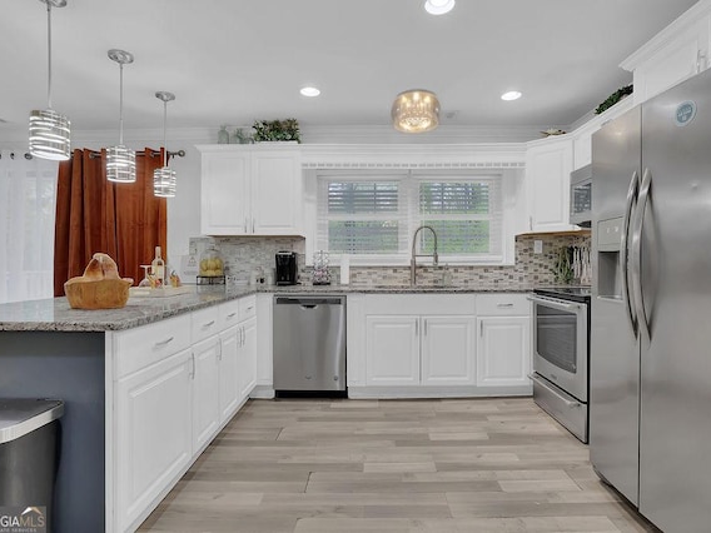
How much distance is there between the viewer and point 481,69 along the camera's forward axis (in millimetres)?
2856

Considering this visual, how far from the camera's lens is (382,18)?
2.27m

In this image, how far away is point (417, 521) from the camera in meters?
1.81

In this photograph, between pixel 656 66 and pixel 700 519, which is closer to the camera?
pixel 700 519

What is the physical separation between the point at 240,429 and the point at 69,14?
265 cm

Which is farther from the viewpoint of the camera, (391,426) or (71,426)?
(391,426)

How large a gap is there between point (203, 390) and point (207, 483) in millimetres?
468

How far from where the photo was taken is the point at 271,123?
3855 mm

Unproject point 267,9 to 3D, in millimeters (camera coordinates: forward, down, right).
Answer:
(2207, -1367, -468)

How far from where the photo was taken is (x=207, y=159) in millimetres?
3803

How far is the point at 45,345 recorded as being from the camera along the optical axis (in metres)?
1.60

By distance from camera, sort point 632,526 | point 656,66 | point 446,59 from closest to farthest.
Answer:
point 632,526 → point 656,66 → point 446,59

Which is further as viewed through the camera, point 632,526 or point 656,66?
point 656,66

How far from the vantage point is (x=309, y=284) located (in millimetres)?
4069

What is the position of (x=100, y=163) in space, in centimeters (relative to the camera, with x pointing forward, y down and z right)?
(411, -101, -249)

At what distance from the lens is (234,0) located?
2137 millimetres

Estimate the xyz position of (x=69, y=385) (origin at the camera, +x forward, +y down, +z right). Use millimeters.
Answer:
(1590, 452, -1080)

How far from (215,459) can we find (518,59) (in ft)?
10.3

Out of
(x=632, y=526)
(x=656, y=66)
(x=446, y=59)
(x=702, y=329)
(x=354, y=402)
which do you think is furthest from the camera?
(x=354, y=402)

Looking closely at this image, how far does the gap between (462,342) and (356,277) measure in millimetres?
1235

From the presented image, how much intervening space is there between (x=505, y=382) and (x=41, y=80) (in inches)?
168

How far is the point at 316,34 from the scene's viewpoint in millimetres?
2447

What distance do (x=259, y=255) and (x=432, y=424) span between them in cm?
229
